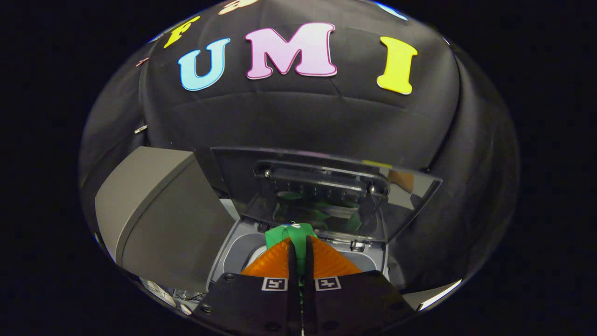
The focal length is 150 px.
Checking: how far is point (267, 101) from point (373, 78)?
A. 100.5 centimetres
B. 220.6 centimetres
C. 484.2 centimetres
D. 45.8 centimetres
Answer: D
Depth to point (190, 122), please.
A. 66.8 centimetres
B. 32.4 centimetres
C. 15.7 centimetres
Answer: A
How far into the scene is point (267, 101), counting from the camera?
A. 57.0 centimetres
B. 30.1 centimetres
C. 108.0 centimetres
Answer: A
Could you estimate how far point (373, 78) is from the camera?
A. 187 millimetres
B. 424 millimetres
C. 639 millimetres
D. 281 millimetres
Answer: B
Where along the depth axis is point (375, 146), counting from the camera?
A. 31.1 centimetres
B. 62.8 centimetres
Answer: B
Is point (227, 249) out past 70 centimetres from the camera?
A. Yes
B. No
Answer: B
